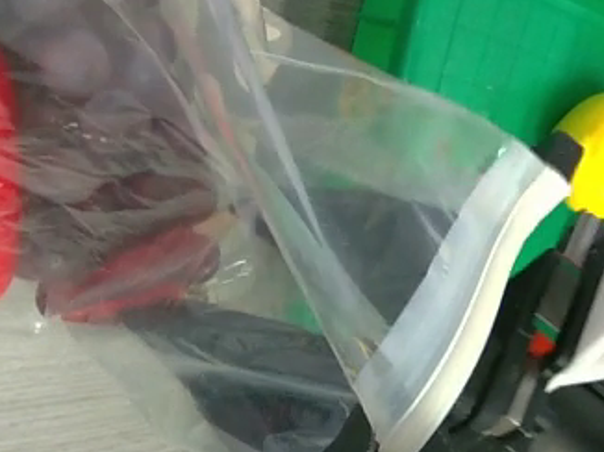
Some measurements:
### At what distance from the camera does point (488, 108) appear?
It's about 41.3 cm away.

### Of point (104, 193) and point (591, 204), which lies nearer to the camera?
It's point (104, 193).

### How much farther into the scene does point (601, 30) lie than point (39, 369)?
My estimate is 10.6 cm.

